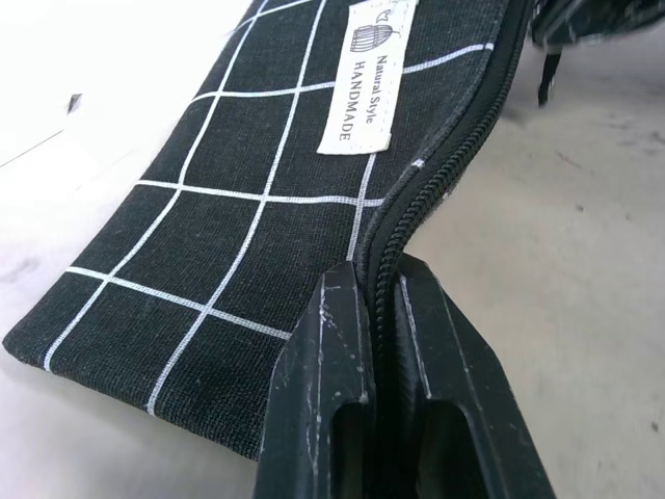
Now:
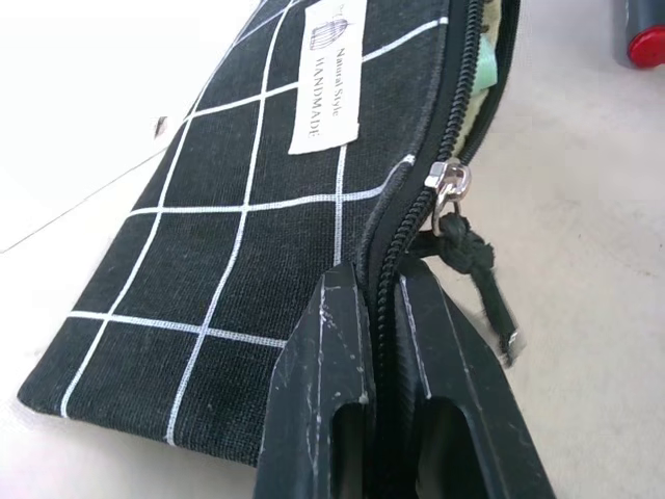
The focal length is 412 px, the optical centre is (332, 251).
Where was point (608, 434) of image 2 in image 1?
[484, 315]
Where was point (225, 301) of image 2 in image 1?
moved
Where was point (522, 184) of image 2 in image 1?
hidden
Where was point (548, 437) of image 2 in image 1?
hidden
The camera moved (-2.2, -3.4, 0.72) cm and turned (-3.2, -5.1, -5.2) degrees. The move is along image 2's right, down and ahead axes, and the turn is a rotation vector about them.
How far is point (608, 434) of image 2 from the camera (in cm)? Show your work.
Same point in image 1: (484, 315)
Lens distortion: small
With the camera's turn undone = (484, 315) rotated by (3.2, 5.1, 5.2) degrees = (520, 309)
Parallax in y = 309 − 434 = -125 px
Pixels from centre = 309 − 251 = 58 px
Depth = (focal length × move down − pixels from centre × move ahead) / parallax = (412 × (-3.4) − 58 × 0.72) / (-125) = (-1400.8 − 41.76) / (-125) = -1442.56 / (-125) = 11.5 cm
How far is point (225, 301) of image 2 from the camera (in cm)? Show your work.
Same point in image 1: it moved, so can't triangulate
Depth by eye ≈ 11.6 cm
